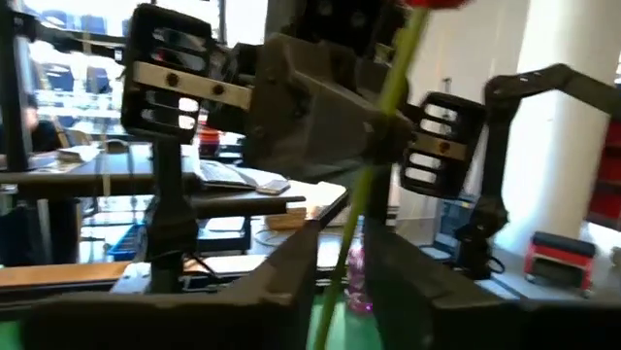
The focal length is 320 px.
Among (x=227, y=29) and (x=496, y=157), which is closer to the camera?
(x=496, y=157)

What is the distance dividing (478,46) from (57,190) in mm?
3570

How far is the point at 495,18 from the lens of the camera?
121.47 inches

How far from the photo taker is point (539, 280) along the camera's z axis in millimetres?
2522

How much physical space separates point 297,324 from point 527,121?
3.56m

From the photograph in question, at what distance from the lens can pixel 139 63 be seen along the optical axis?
13.3 centimetres

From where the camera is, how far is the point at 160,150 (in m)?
0.47

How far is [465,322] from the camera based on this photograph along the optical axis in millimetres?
45

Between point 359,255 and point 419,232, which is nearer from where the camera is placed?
point 359,255

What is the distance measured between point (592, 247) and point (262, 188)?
2611 mm

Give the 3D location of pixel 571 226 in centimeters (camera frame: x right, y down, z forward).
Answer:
(227.9, 42.3, 273.8)

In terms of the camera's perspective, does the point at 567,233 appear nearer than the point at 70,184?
No

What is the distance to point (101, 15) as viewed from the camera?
2.82 m

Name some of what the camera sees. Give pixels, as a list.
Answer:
- stem (346, 247)

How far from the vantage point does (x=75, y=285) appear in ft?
1.74

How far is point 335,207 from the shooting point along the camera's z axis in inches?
22.08

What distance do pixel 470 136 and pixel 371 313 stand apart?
1.420 feet

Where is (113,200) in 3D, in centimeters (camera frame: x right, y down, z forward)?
(-53.0, 6.0, 82.4)
